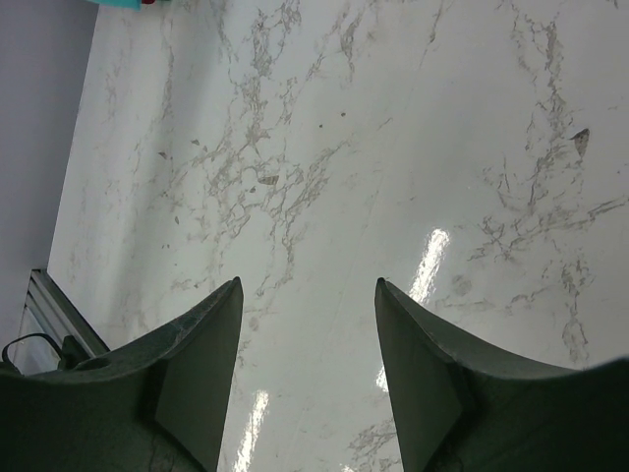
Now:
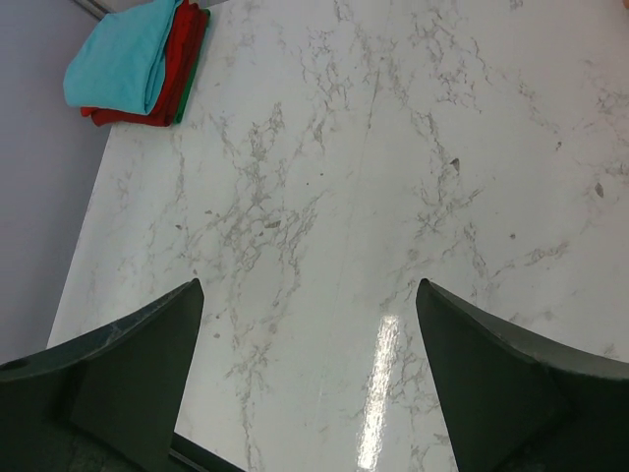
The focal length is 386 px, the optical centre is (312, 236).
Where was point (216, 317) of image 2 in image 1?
[195, 285]
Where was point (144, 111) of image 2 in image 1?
out of view
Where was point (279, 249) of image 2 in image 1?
[272, 218]
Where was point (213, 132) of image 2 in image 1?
[209, 19]
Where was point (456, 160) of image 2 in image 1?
[584, 134]
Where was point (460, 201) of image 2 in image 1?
[570, 214]
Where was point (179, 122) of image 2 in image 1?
[170, 0]
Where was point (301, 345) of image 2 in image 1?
[283, 359]
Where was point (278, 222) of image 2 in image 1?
[275, 178]
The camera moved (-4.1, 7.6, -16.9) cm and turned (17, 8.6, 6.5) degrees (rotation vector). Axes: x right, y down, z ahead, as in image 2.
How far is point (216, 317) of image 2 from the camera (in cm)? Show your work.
In image 1: (195, 285)
Lens distortion: small
Corrected for the turn = (195, 285) rotated by (-17, -8.6, -6.5) degrees = (127, 437)
Disparity in y = 437 - 317 = 120 px
Pixels from centre = 437 - 236 = 201 px
Depth = (focal length · move down - pixels from centre · move ahead) / disparity = (386 · 7.6 - 201 · (-16.9)) / 120 = (2933.6 - (-3396.9)) / 120 = 6330.5 / 120 = 52.8 cm
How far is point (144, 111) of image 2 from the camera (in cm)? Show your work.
In image 1: out of view, so can't triangulate
Estimated depth ≈ 60.9 cm
